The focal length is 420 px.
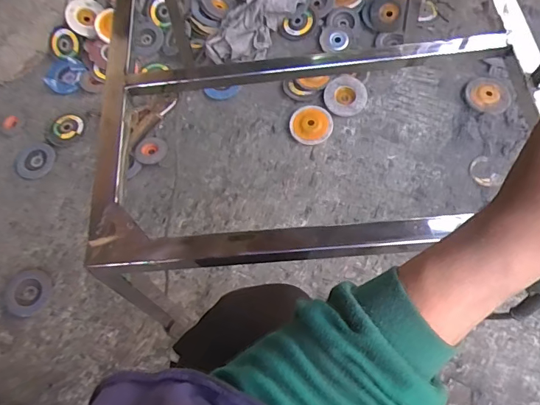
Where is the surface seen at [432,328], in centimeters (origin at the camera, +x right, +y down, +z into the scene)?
(9.1, 7.1, 23.9)

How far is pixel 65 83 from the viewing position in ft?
3.56

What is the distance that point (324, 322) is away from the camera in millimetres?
258

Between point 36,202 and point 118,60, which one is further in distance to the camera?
point 36,202

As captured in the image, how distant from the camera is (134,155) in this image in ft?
3.21

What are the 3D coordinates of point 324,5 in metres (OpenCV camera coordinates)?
(0.139, -0.504, 1.087)

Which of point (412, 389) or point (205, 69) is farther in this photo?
point (205, 69)

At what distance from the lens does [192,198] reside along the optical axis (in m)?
0.93

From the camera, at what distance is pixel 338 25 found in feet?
3.52

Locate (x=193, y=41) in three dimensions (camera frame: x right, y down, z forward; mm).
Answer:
(-187, -393, 1038)

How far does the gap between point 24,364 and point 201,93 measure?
0.69 meters

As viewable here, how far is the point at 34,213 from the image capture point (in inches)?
37.60

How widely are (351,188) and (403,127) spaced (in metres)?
0.19

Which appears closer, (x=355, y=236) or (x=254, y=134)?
(x=355, y=236)

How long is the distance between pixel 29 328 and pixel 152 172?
402 mm

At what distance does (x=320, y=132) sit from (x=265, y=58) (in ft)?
0.84

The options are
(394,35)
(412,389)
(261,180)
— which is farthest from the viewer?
(394,35)

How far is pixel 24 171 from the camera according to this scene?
97.1cm

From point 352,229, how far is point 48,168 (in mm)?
877

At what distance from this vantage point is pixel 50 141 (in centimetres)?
100.7

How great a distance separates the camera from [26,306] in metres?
0.87

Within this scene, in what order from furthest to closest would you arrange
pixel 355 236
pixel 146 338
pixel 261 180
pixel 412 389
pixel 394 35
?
pixel 394 35
pixel 261 180
pixel 146 338
pixel 355 236
pixel 412 389

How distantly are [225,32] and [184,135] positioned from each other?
271 millimetres
